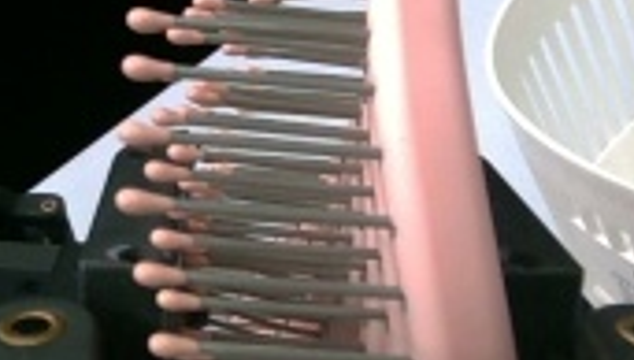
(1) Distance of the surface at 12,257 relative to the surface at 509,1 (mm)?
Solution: 163
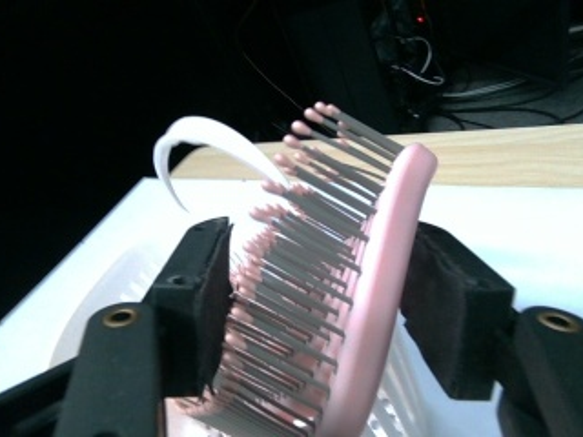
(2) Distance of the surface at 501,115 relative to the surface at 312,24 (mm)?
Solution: 789
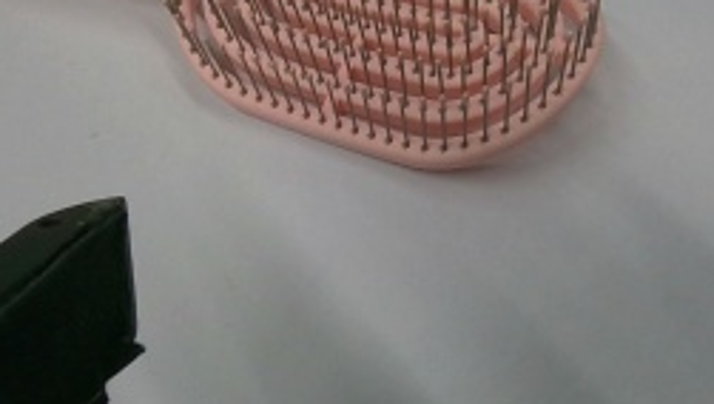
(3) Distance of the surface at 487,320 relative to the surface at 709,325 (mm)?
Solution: 46
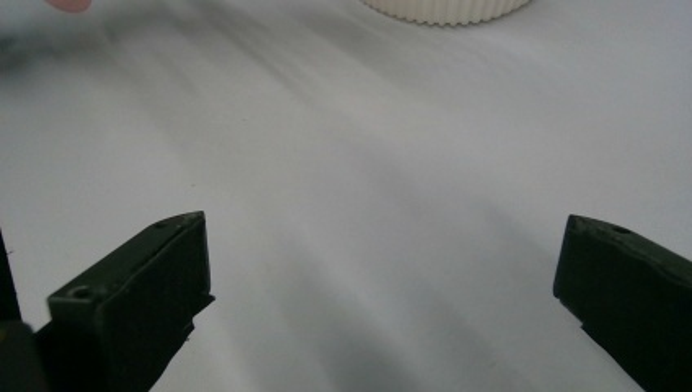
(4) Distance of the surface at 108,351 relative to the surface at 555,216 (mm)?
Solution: 154
